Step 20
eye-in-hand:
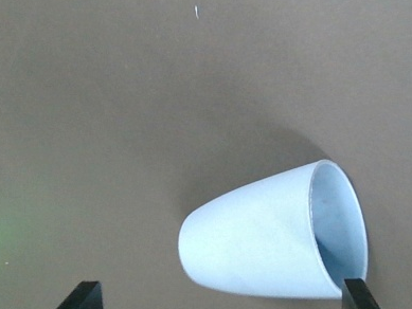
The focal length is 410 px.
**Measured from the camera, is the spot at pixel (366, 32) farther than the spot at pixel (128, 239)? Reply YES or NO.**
NO

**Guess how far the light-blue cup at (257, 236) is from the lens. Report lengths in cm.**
22.5 centimeters

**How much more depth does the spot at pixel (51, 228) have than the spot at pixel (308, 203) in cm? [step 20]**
20.9 centimeters

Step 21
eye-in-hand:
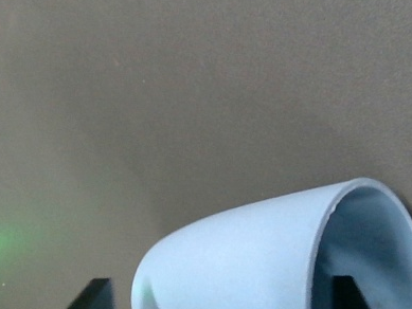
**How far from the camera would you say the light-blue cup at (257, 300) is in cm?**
11.9 centimeters

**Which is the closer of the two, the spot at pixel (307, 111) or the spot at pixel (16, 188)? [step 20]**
the spot at pixel (307, 111)

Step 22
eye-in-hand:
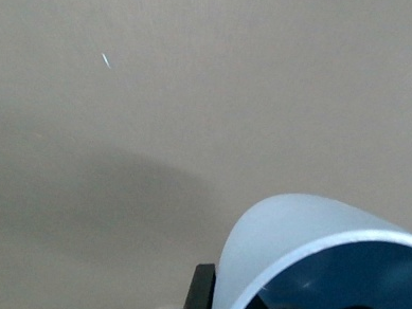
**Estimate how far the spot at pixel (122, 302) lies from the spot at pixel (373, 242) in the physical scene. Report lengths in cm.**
21.5 centimeters

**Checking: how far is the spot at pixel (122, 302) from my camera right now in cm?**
32.9 centimeters

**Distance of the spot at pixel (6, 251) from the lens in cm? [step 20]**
45.6 centimeters

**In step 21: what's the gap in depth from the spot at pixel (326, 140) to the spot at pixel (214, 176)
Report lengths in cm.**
4.3 centimeters

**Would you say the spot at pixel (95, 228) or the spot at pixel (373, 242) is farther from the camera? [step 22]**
the spot at pixel (95, 228)

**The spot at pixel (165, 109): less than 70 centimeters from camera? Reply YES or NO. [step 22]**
YES

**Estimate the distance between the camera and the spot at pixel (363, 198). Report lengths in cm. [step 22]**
30.1 centimeters

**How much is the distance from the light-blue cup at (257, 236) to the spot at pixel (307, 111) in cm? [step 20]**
9.0 centimeters

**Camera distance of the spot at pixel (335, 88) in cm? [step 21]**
15.8 centimeters

